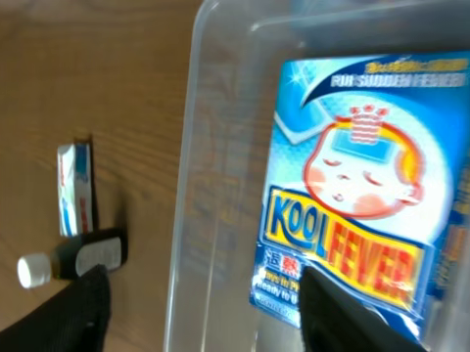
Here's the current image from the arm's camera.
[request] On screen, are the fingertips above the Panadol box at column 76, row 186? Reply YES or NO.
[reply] NO
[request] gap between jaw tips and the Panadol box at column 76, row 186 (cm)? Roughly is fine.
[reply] approx. 35 centimetres
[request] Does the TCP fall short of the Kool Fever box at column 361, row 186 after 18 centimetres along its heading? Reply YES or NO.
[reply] NO
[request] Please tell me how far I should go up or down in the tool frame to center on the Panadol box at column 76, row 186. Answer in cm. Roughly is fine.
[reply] down: 11 centimetres
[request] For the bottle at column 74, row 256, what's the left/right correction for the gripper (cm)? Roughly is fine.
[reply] left: 14 centimetres
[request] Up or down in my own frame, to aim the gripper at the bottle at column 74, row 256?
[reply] down
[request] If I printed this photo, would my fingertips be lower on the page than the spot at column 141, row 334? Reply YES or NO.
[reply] NO
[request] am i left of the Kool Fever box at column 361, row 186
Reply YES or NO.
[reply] YES
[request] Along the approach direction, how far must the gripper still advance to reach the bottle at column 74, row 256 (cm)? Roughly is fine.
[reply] approx. 20 centimetres
